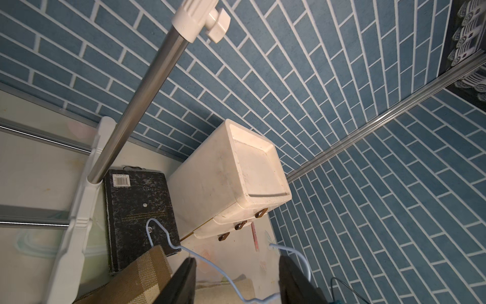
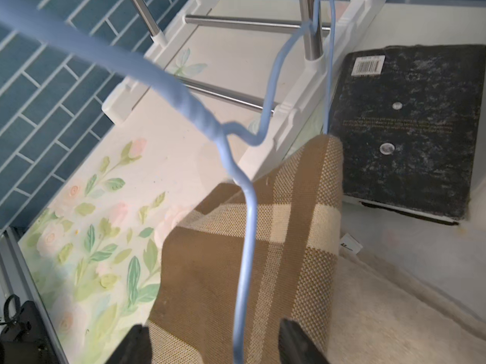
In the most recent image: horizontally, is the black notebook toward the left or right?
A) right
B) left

A)

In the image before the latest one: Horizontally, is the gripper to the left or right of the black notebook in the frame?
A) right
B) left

A)

